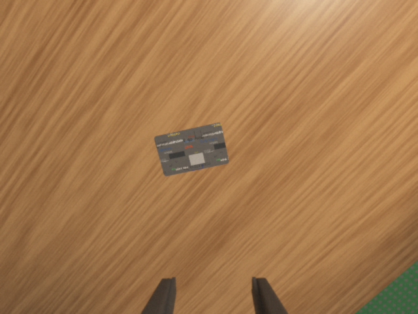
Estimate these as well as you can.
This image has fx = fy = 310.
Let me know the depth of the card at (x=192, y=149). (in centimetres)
~38.5 cm

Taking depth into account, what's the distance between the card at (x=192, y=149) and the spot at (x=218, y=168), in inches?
~1.7 in

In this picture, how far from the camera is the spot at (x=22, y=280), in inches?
~17.4 in

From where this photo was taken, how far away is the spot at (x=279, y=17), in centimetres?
~34.4 cm

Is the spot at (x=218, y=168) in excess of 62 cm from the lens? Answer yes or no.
No

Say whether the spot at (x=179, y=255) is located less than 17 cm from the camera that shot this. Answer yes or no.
No

